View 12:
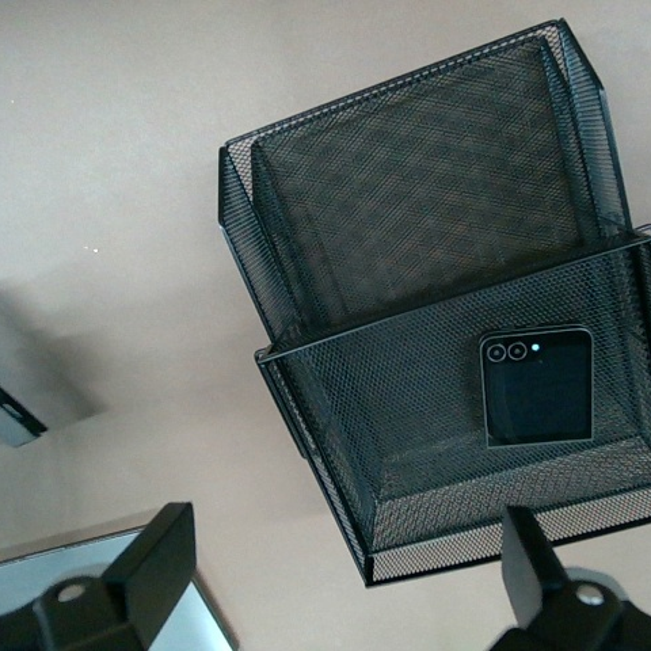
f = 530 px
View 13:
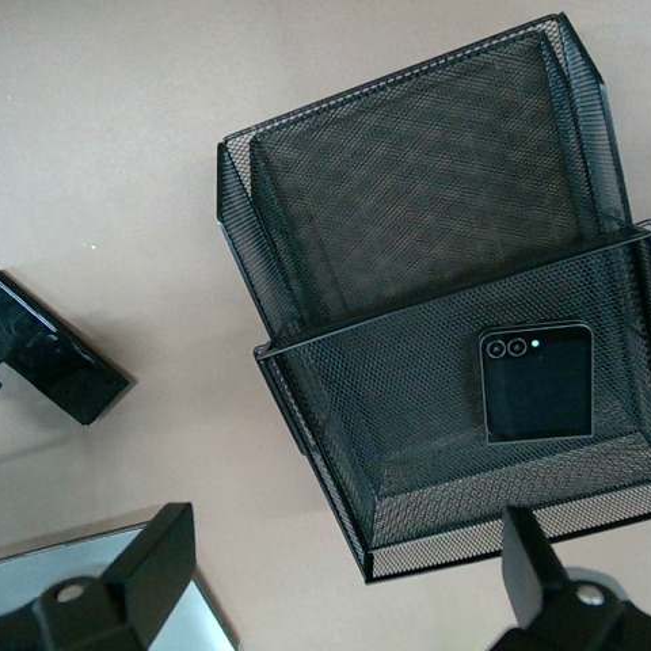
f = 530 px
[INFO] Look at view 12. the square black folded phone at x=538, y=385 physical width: 70 mm
